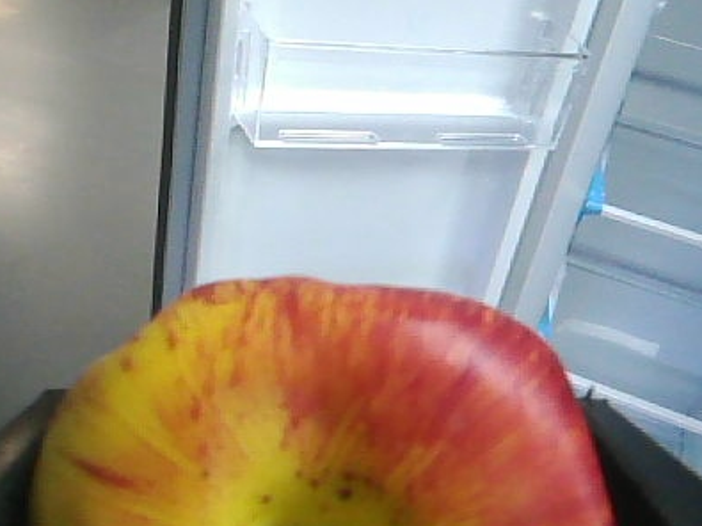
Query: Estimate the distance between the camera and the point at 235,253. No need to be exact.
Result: about 0.8 m
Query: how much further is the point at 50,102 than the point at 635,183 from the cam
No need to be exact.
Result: about 1.6 m
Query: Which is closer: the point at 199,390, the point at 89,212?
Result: the point at 199,390
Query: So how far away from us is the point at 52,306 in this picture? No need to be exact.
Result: about 2.1 m
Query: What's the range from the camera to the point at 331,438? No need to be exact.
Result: about 0.1 m
